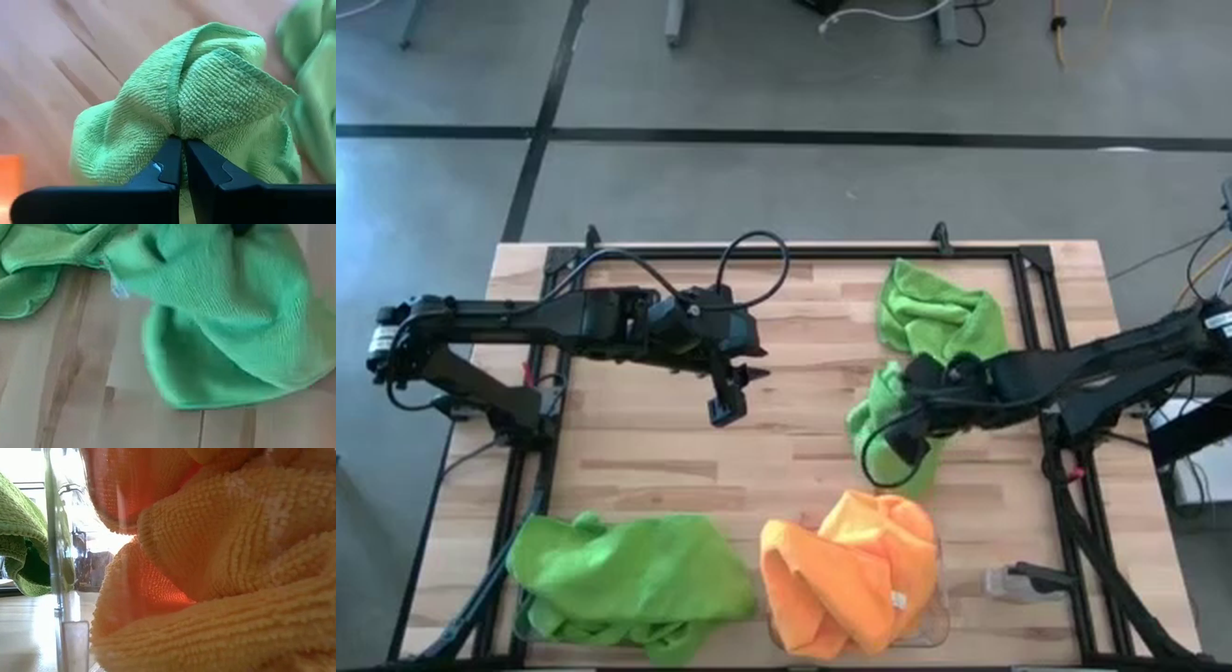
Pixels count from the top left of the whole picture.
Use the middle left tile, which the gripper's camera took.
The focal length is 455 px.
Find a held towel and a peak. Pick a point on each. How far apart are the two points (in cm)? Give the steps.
Held towel: at (236, 324), depth ~ 32.0 cm
Peak: at (236, 238), depth ~ 31.0 cm
Gap in the image plane ~ 5.7 cm
Depth gap = 32.0 - 31.0 = 1.0 cm
Total distance = sqrt(gap in the image plane**2 + depth gap**2) = sqrt(5.7**2 + 1.0**2) = 5.8 cm
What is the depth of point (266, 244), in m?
0.313
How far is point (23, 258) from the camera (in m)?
0.441
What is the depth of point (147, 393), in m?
0.399
